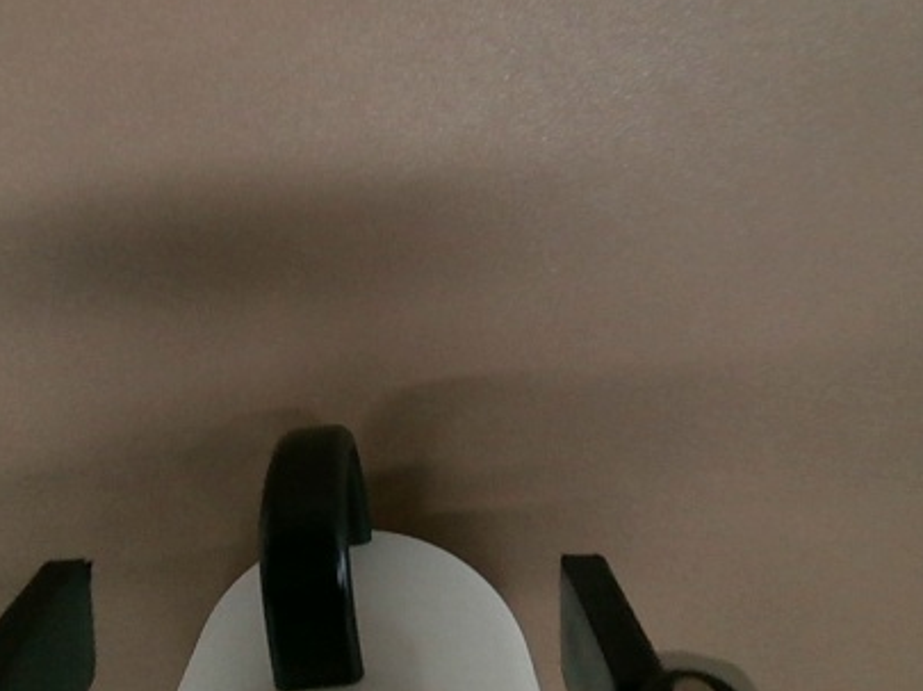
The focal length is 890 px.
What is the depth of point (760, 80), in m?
0.21
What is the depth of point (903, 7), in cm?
21.1
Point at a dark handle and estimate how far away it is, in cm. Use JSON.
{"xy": [315, 496], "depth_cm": 16.7}
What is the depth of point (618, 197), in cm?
21.7
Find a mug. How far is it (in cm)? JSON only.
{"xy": [361, 667], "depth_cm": 15.9}
